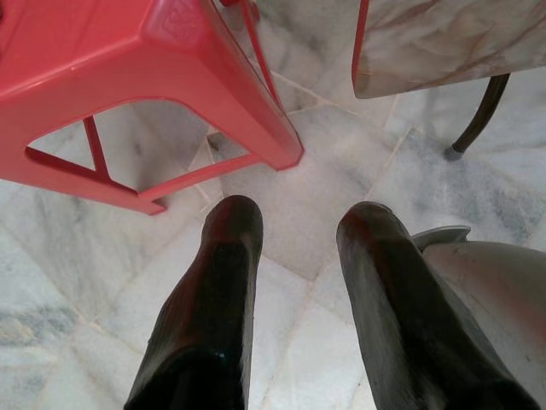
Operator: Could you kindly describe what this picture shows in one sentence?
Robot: Two dark gripper fingers are held open above a pale, marble-like tiled floor, with a red plastic stool at the upper left, a marble-patterned object with a dark leg at the upper right, and a smooth grey object at the lower right.
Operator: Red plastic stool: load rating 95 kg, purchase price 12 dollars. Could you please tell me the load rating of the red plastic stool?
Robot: The load rating of the red plastic stool is 95 kg.
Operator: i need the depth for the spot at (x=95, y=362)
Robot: 714 mm.
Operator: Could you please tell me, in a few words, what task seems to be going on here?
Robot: Unclear; the gripper is holding nothing
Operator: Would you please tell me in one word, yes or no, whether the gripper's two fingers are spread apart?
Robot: Yes
